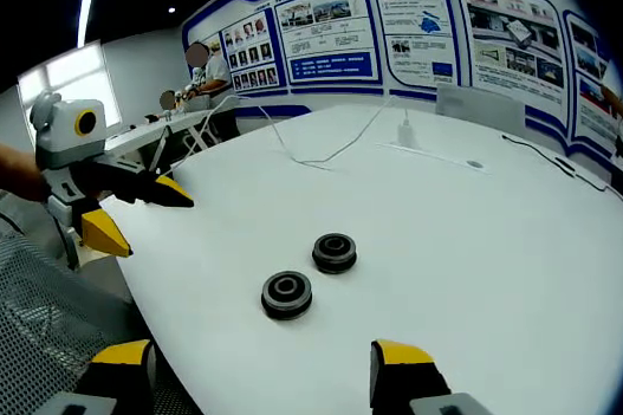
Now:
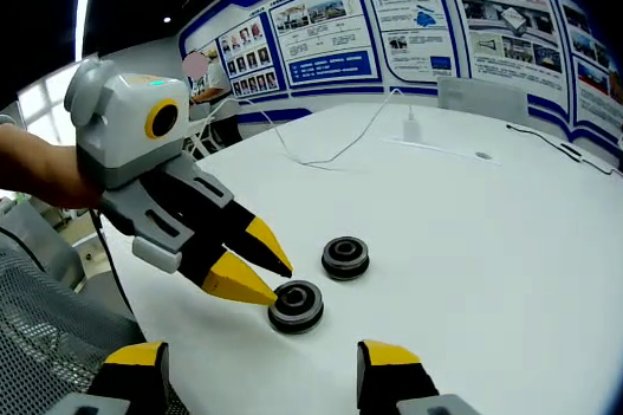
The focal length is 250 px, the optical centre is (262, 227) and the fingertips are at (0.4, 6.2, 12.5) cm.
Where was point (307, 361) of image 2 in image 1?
[297, 345]
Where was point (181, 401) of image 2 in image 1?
[177, 380]
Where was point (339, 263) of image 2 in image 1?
[329, 257]
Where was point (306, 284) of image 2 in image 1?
[297, 274]
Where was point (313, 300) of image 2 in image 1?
[303, 290]
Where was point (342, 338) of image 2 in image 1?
[331, 327]
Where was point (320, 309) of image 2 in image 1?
[309, 298]
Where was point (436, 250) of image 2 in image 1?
[422, 250]
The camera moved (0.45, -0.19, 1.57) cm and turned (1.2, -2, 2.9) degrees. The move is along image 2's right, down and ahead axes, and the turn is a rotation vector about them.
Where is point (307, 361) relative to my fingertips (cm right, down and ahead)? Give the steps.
In image 1: (297, 345)
Lens distortion: too large to triangulate
Estimated depth ≈ 15.9 cm
Right of the camera ≈ 3.3 cm
Down from the camera ≈ 9.5 cm
From the fingertips = (right, down, depth) - fingertips = (3.3, 9.5, 15.9) - (0.4, 6.2, 12.5) = (2.9, 3.3, 3.4) cm
Between the fingers? no
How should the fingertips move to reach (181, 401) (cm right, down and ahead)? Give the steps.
In image 1: (177, 380)
Lens distortion: too large to triangulate
Estimated depth ≈ 14.8 cm
Right of the camera ≈ -6.1 cm
Down from the camera ≈ 13.1 cm
From the fingertips = (right, down, depth) - fingertips = (-6.1, 13.1, 14.8) - (0.4, 6.2, 12.5) = (-6.5, 6.9, 2.3) cm
Between the fingers? no
